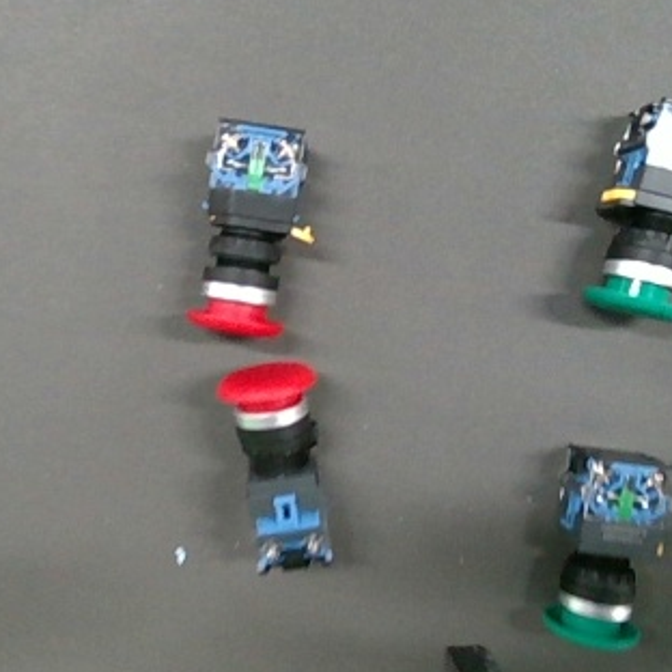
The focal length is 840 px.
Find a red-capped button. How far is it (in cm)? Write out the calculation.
Pixel: (261, 388)
Opposite edges: (218, 392), (316, 381)
Span in pixels = √((316 - 218)² + (392 - 381)²) = 99 px
True span ≈ 3.7 cm
Depth = focal length × true span / span in pixels = 840 × 3.7 / 99 = 31.4 cm
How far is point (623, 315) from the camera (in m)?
0.34
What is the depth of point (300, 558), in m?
0.33
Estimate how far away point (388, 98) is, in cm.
32.6
